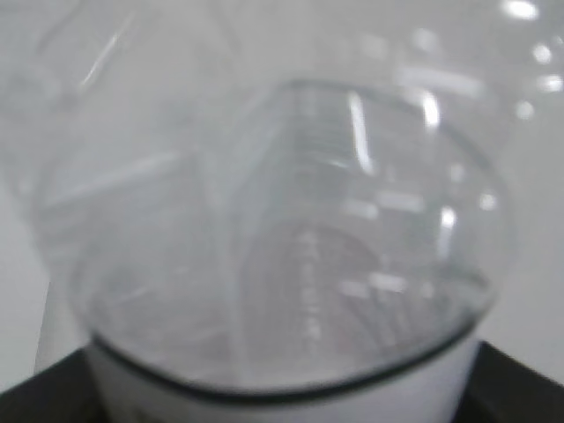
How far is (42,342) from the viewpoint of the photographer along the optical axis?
0.399m

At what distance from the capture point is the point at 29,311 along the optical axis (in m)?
0.390

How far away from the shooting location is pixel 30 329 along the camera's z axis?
391 millimetres

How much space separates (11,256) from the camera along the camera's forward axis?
369 millimetres

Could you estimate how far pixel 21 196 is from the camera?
0.365 metres

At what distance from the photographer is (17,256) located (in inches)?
14.76

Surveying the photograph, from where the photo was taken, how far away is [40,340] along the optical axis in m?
0.398
